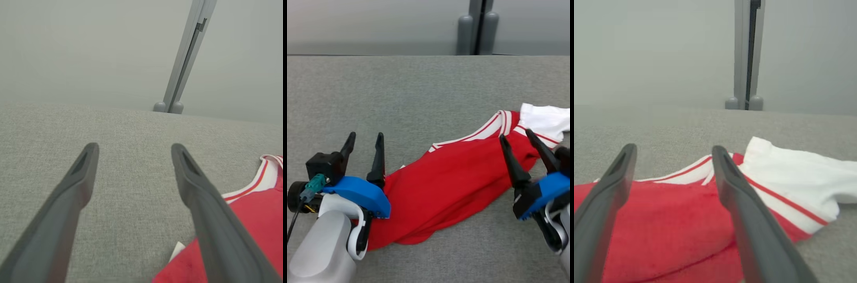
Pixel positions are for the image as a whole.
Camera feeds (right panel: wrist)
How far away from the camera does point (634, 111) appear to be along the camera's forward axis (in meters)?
0.343

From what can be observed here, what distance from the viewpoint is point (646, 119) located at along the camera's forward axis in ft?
1.025

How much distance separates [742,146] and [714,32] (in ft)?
1.300

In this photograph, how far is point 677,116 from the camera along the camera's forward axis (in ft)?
1.045

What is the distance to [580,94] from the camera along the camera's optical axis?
0.741 metres

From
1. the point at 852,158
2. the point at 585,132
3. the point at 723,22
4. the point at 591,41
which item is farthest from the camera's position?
the point at 591,41

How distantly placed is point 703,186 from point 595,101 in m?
0.784

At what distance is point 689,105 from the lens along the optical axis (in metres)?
0.656

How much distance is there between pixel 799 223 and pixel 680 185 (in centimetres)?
9.8

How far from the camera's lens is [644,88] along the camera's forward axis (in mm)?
654

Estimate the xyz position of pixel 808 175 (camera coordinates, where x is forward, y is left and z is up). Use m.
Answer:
(0.180, -0.077, -0.028)

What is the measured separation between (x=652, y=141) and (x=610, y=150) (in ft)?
0.195

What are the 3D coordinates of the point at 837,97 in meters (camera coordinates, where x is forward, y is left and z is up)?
(0.569, -0.316, 0.117)

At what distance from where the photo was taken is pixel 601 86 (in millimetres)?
689

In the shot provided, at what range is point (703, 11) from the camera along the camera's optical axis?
0.485m

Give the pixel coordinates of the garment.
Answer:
(670,220)

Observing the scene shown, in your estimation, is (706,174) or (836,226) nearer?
(836,226)

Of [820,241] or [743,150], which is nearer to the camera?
[820,241]
